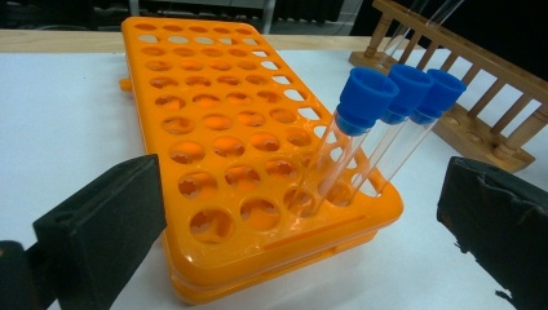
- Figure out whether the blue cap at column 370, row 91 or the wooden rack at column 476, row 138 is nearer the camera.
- Should be the blue cap.
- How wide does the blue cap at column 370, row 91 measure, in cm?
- Something like 1.5 centimetres.
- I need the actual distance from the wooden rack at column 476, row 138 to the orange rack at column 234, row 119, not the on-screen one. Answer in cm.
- I get 27.2 centimetres.
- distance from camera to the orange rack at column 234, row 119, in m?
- The depth is 0.174 metres.
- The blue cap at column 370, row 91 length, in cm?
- About 2.2 centimetres.
